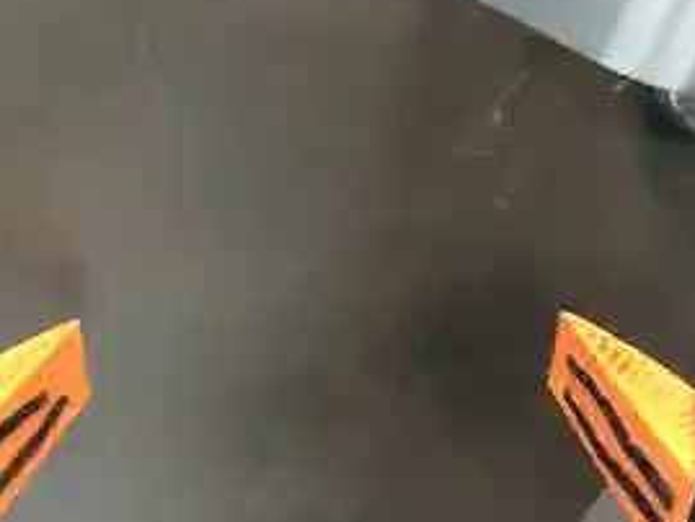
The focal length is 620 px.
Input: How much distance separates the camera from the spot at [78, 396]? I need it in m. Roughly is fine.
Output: 0.19 meters
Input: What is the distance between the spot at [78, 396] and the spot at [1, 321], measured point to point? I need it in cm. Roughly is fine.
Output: 3 centimeters
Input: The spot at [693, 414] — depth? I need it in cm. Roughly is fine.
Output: 14 centimeters
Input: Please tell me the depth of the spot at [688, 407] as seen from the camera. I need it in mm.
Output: 144 millimeters
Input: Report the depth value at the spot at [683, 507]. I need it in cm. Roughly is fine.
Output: 13 centimeters
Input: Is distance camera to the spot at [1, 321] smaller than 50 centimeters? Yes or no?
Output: yes
